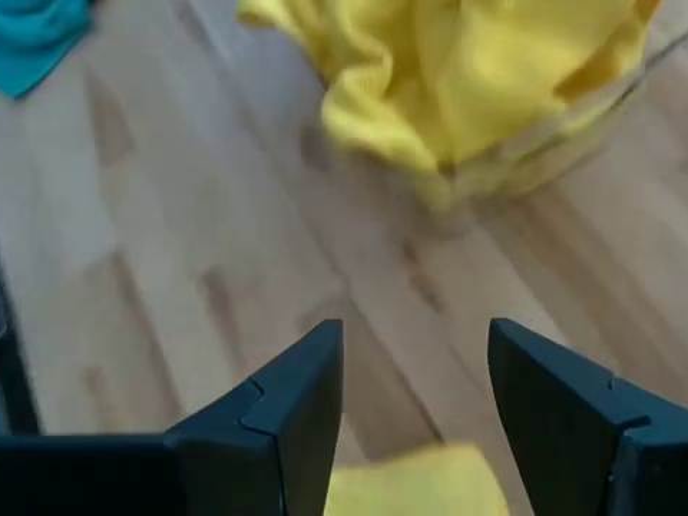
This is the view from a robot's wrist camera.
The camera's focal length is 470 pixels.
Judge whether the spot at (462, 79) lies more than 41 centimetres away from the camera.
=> No.
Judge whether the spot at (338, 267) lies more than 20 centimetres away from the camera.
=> Yes.
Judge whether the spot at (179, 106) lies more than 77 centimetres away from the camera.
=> No.
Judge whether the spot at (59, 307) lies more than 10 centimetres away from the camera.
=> Yes.
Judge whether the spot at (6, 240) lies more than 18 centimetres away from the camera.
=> Yes.
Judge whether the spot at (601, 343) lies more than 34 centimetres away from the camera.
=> No.
